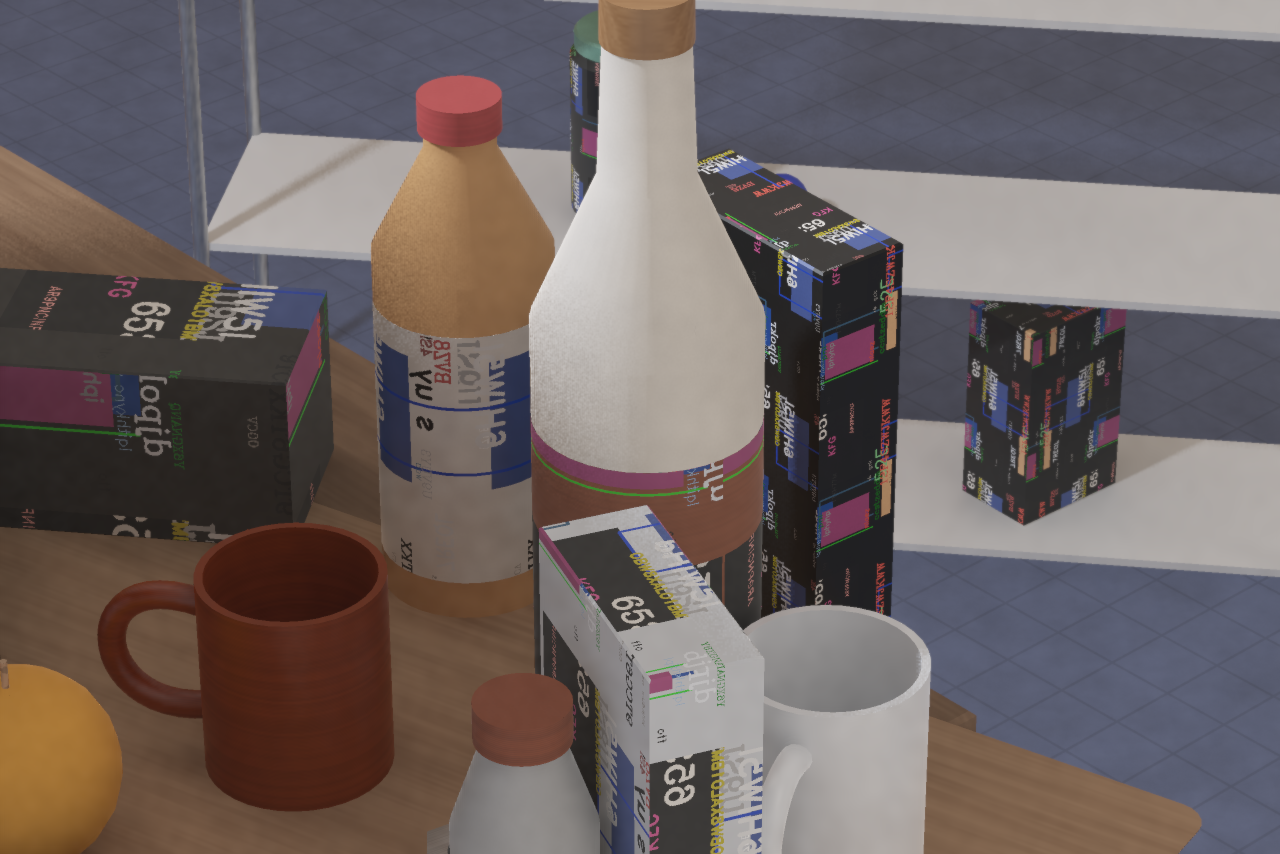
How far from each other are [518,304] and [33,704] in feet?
0.757

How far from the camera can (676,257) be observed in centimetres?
132.5

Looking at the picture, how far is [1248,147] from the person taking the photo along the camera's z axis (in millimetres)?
3688

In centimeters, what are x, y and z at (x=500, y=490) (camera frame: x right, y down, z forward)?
(-5.0, 2.3, 152.4)

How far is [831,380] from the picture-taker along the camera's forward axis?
140.6cm

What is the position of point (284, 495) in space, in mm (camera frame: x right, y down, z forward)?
(-132, 26, 1577)

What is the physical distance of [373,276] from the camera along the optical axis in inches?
59.23

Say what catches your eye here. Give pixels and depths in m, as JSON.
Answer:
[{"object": "bottle", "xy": [457, 362], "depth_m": 1.494}]

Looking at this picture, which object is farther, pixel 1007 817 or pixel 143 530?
pixel 143 530

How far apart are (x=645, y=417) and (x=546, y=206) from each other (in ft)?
5.875

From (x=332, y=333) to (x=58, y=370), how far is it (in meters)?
1.842

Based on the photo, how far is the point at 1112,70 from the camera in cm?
382.1

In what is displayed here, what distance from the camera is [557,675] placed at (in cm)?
130.0

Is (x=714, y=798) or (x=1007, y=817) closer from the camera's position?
(x=714, y=798)

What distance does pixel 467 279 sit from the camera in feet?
4.854

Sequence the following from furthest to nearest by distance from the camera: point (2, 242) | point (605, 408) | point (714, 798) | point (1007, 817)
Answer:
point (2, 242) → point (1007, 817) → point (605, 408) → point (714, 798)

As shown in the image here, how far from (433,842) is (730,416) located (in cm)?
17.7

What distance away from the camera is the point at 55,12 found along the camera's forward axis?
12.899 feet
